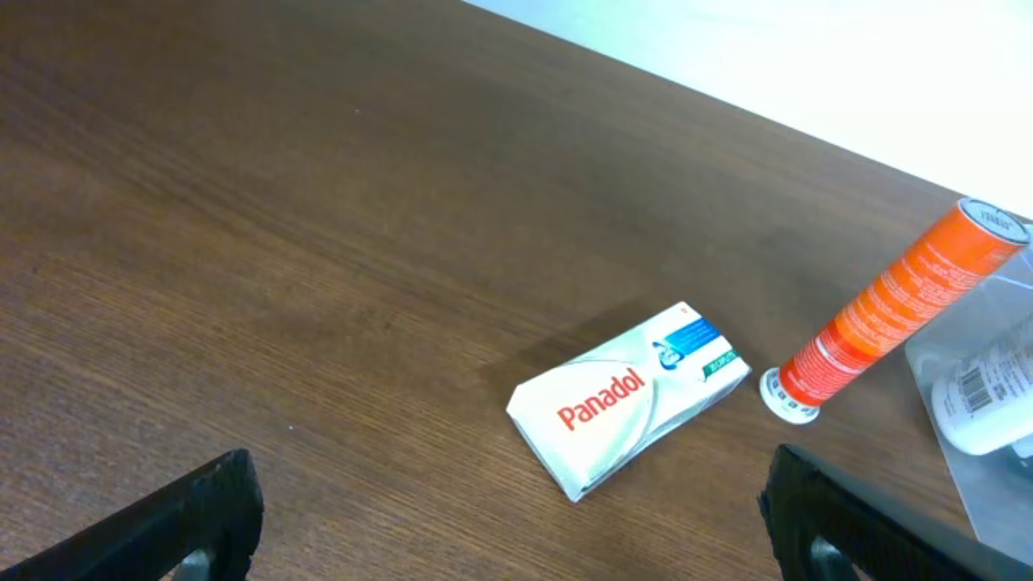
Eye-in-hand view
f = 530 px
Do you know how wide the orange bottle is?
About 2.8 centimeters.

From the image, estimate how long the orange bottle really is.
About 13.9 centimeters.

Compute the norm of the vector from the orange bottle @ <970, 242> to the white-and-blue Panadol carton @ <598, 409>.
About 15.9 centimeters.

